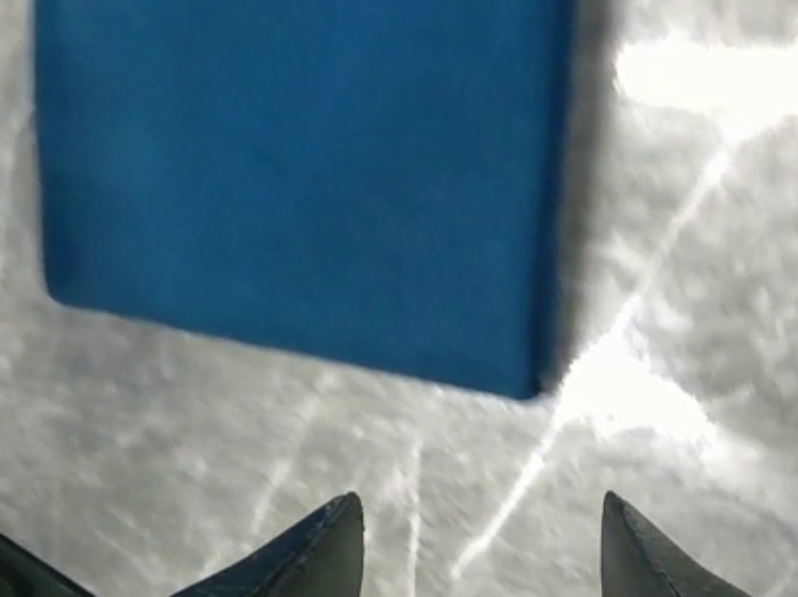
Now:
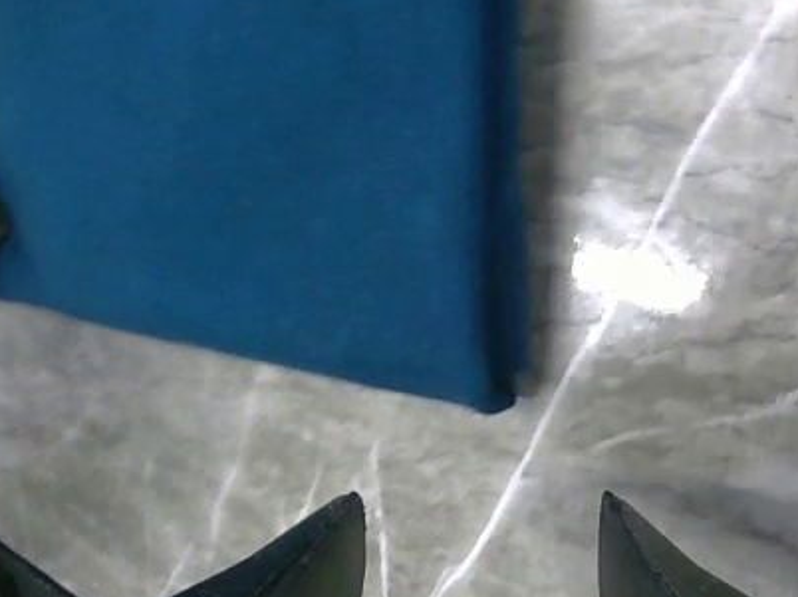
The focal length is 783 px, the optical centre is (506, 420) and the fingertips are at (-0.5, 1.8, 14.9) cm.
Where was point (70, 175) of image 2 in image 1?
[199, 207]
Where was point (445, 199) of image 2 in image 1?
[512, 236]
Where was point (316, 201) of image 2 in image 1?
[408, 232]
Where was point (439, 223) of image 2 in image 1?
[505, 253]
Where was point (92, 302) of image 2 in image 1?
[196, 310]
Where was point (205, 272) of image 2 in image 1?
[305, 285]
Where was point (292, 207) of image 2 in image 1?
[388, 236]
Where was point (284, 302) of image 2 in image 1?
[370, 312]
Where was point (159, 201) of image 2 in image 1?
[280, 227]
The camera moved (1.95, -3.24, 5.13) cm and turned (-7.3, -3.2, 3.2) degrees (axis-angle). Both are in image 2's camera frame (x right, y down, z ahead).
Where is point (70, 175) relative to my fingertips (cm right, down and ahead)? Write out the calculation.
Match in image 1: (199, 207)
Lens distortion: small
Corrected for the turn = (199, 207) rotated by (7.3, 3.2, -3.2) degrees = (222, 118)
Parallax in x = 222 - 70 = 152 px
Pixels from centre = 222 - 506 = -284 px
Depth = (focal length * move right - pixels from centre * move ahead) / parallax = (783 * 1.95 - (-284) * 5.13) / 152 = (1526.85 - (-1456.92)) / 152 = 2983.77 / 152 = 19.6 cm
Right of the camera: about -11.0 cm
Down from the camera: about -6.3 cm
From the fingertips = (right, down, depth) - fingertips = (-11.0, -6.3, 19.6) - (-0.5, 1.8, 14.9) = (-10.5, -8.1, 4.7) cm
Between the fingers? no
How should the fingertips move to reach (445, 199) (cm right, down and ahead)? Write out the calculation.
Match in image 1: (512, 236)
Lens distortion: small
Corrected for the turn = (512, 236) rotated by (7.3, 3.2, -3.2) degrees = (543, 125)
Parallax in x = 543 - 445 = 98 px
Pixels from centre = 543 - 506 = 37 px
Depth = (focal length * move right - pixels from centre * move ahead) / parallax = (783 * 1.95 - 37 * 5.13) / 98 = (1526.85 - 189.81) / 98 = 1337.04 / 98 = 13.6 cm
Right of the camera = (x - centre x) * depth / focal length = (445 - 506) * 13.6 / 783 = -1.1 cm
Down from the camera = (y - centre y) * depth / focal length = (199 - 420) * 13.6 / 783 = -3.8 cm
From the fingertips = (right, down, depth) - fingertips = (-1.1, -3.8, 13.6) - (-0.5, 1.8, 14.9) = (-0.6, -5.6, -1.3) cm
Between the fingers? no
